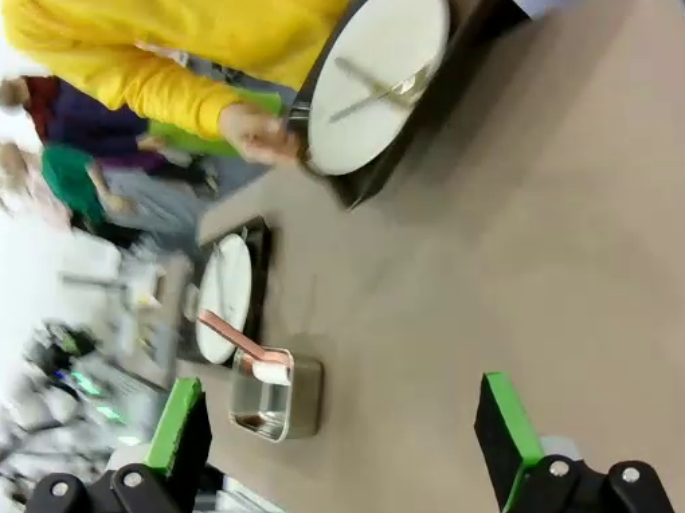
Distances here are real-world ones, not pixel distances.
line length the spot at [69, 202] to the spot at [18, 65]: 2.22 m
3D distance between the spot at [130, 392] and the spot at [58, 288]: 1.93 m
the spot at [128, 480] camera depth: 0.10 m
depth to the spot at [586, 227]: 0.38 m
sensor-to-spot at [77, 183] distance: 2.40 m
